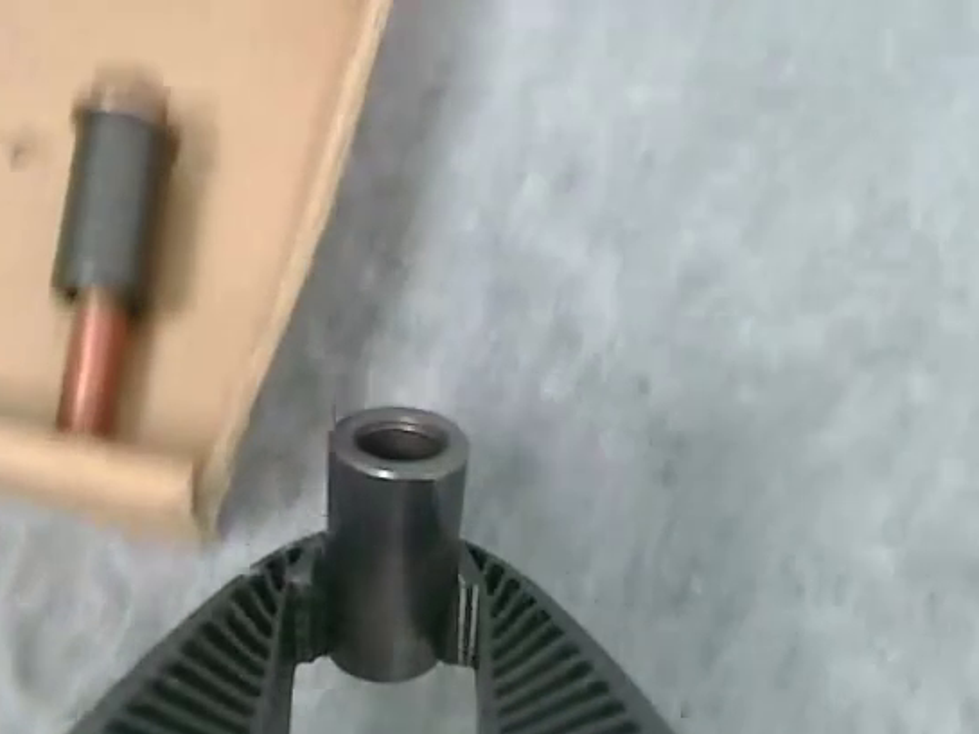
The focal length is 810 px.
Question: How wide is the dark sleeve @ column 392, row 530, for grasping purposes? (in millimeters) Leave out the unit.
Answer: 18

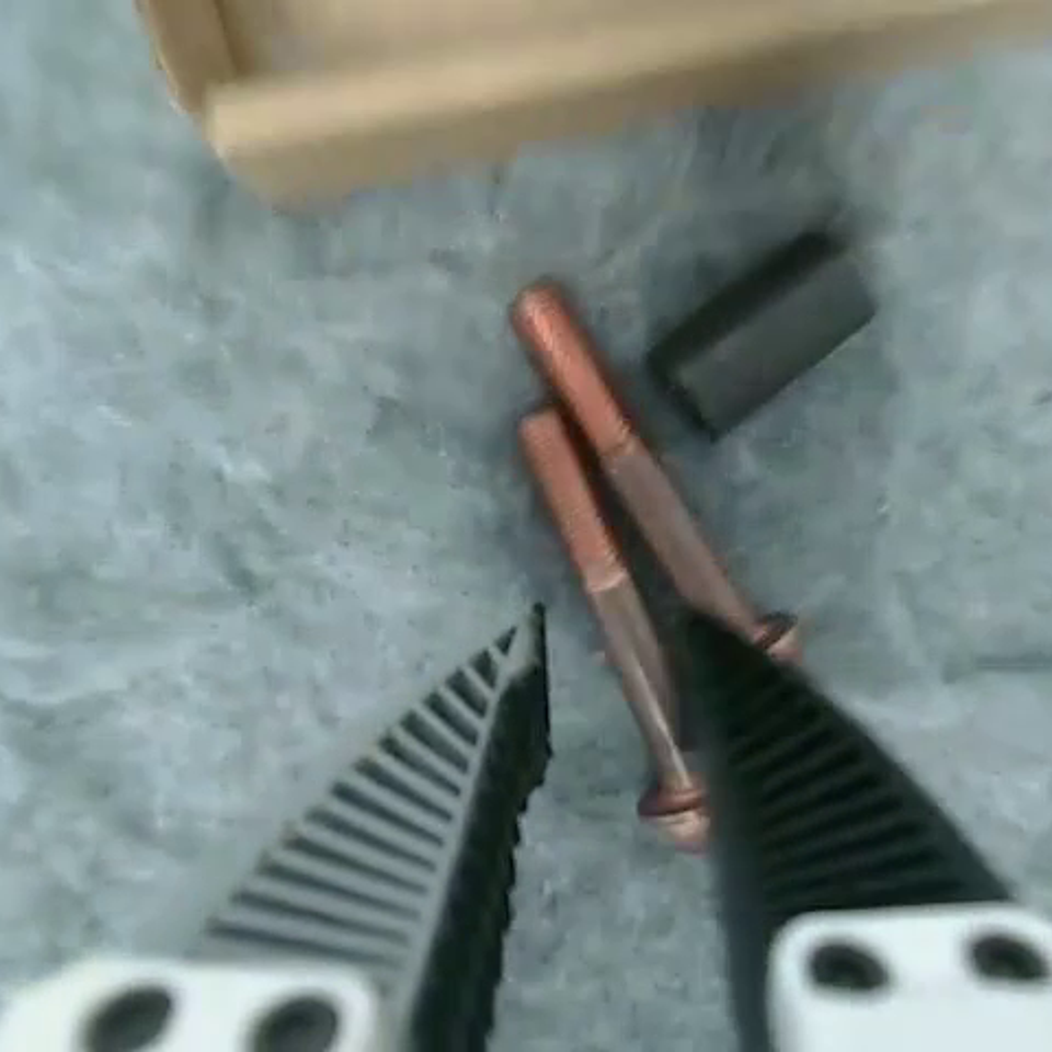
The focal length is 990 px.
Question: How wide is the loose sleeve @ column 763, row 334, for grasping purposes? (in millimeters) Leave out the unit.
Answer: 17

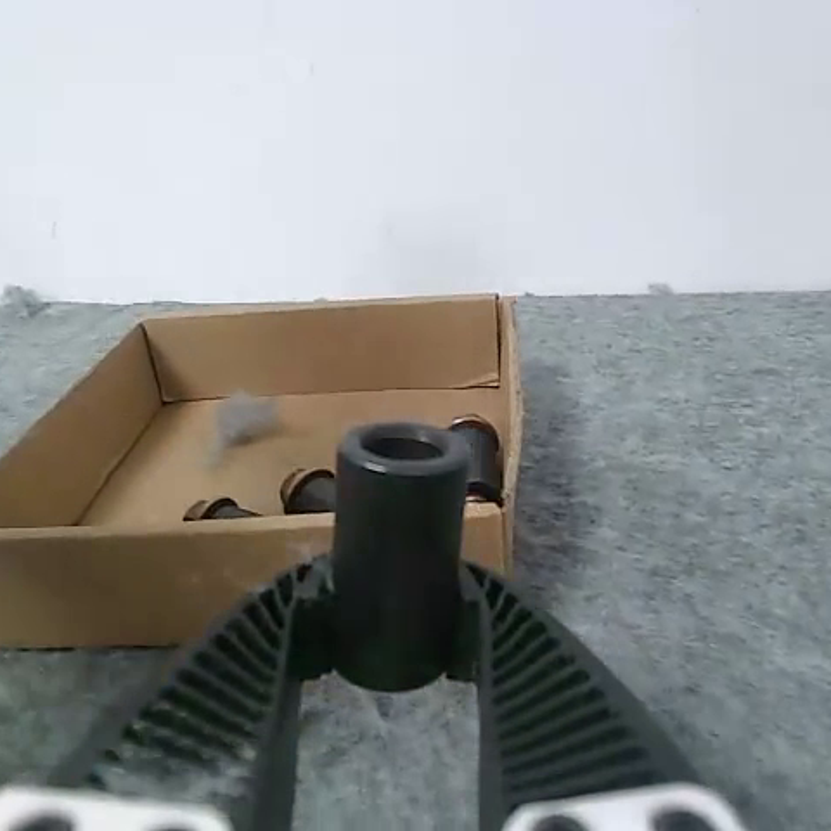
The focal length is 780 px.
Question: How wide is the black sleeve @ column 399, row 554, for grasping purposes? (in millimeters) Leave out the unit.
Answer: 18

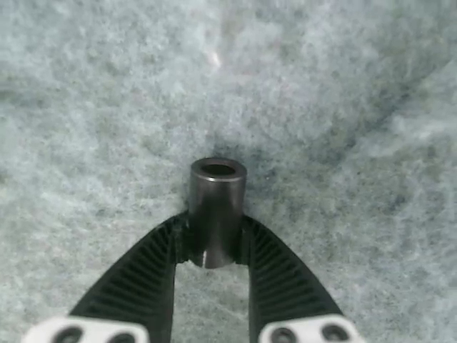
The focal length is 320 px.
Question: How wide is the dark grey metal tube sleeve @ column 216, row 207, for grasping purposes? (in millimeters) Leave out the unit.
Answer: 18

